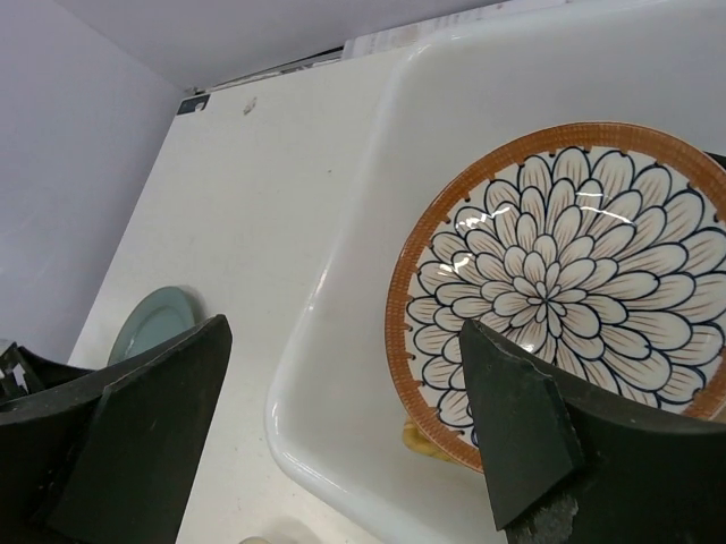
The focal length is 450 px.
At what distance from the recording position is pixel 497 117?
1.087ft

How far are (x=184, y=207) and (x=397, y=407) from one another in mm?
544

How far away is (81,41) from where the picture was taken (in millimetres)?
781

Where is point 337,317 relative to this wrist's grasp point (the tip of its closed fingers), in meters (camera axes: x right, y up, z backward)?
(-0.011, -0.010, -0.153)

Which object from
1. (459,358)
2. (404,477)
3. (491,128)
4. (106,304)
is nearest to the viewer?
(404,477)

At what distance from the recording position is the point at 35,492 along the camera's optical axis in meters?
0.06

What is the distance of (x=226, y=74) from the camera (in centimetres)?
80.7

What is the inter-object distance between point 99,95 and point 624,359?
938 mm

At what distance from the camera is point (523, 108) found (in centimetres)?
31.5

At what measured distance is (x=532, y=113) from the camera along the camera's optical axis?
1.036ft

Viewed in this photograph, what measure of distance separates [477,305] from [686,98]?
176 millimetres

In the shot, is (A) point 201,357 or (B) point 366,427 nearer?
(A) point 201,357

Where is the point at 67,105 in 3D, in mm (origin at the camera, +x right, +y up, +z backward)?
(-526, 307, -780)

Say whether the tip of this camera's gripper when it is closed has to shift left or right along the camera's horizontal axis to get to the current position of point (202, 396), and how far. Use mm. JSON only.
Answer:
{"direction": "left", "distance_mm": 39}

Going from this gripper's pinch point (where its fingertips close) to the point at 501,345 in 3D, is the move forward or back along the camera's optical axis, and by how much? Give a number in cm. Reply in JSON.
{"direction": "back", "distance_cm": 3.2}

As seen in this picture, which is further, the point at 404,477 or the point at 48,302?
the point at 48,302

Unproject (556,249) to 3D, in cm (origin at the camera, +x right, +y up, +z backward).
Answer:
(11.8, 1.8, -27.1)

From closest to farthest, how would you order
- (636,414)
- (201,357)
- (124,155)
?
(636,414) → (201,357) → (124,155)

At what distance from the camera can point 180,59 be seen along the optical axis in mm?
808

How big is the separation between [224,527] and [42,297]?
604 millimetres

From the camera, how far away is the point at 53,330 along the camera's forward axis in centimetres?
81.7

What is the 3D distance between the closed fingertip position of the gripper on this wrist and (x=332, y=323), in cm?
15.2

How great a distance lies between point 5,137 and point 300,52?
50.8 centimetres

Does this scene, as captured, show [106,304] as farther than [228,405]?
Yes

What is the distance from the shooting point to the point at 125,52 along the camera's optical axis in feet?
2.74

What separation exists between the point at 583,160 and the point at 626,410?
8.83 inches

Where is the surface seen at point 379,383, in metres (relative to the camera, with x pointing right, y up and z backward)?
(0.012, -0.078, -0.332)
